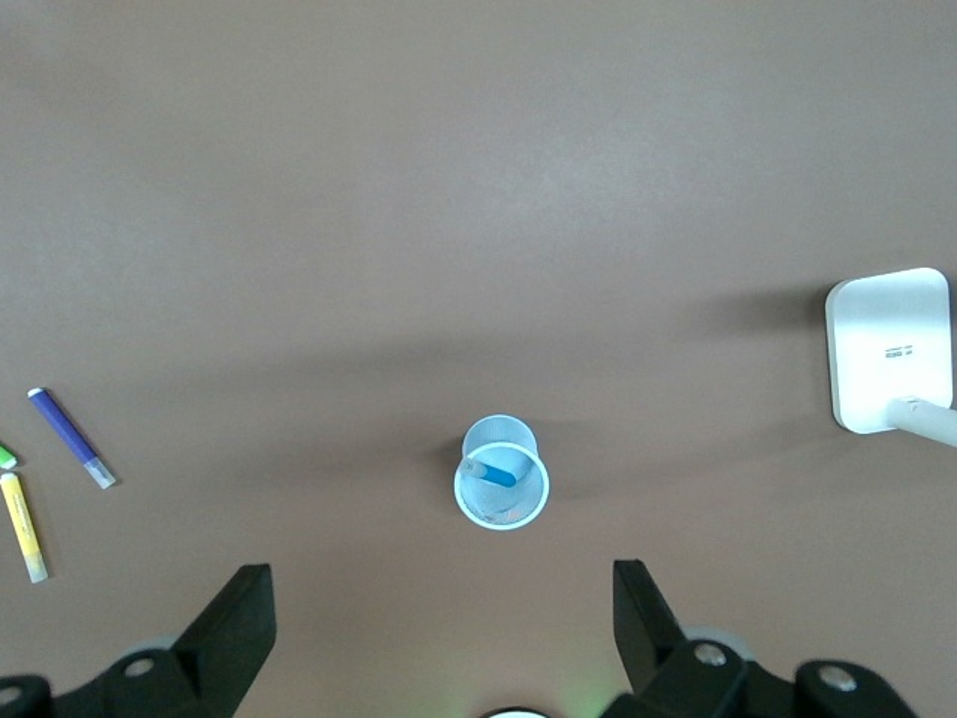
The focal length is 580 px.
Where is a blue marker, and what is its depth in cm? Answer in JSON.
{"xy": [41, 397], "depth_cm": 62.9}
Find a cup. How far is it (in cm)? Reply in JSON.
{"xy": [500, 442], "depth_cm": 54.3}
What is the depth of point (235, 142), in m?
0.59
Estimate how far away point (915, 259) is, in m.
0.60
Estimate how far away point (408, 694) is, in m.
0.70
